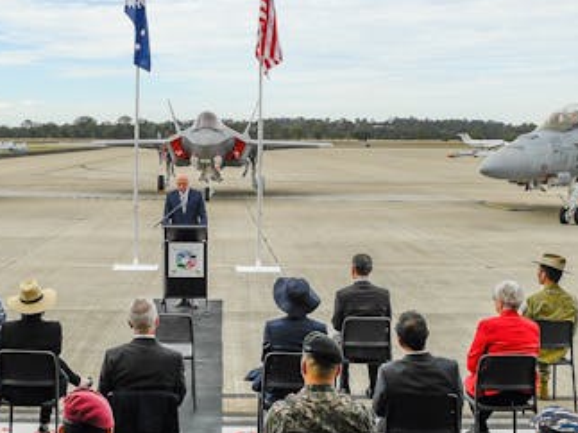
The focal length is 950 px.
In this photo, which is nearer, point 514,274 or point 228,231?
point 514,274

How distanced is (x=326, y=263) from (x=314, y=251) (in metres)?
1.85

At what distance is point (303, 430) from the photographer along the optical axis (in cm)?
509

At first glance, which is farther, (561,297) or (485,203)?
(485,203)

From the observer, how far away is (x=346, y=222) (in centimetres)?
2560

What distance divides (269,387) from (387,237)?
1532 centimetres

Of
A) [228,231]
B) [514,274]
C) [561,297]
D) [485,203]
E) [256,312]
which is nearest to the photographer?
[561,297]

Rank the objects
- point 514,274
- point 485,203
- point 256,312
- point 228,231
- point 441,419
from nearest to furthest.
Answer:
point 441,419
point 256,312
point 514,274
point 228,231
point 485,203

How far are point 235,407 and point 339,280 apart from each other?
734 centimetres

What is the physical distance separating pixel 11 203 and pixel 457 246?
1679cm

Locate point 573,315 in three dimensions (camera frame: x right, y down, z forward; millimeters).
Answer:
(2559, 894, 8767)

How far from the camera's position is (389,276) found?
16258 mm

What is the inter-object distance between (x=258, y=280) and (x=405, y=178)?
1428 inches

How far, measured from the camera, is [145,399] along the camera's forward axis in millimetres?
5690

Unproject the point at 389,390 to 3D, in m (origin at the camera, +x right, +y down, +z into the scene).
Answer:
(0.63, 1.10, 6.05)

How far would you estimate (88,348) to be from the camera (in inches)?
419

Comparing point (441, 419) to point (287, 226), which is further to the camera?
point (287, 226)

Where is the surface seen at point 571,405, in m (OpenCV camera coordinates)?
(2.62, 1.75, 9.04)

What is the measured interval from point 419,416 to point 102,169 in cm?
5847

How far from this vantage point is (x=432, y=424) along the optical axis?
19.9 ft

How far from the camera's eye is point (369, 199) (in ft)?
114

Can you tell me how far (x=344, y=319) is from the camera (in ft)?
28.1

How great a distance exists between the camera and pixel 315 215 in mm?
27620
